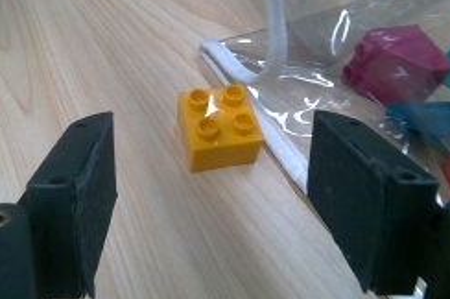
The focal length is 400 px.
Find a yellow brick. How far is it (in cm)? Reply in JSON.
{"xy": [216, 119], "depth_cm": 17.6}
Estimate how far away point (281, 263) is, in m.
0.158
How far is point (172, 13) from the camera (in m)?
0.249
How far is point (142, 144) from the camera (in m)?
0.190
